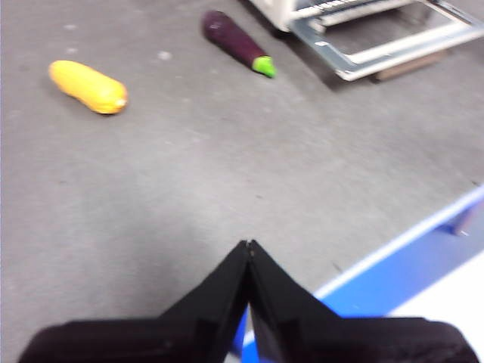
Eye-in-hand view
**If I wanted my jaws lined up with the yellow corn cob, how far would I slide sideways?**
The side-to-side move that centers the gripper on the yellow corn cob is 187 mm left.

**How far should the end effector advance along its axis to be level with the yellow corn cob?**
Ignoring sideways offset, the yellow corn cob is ahead of the fingertips along the approach axis by 356 mm.

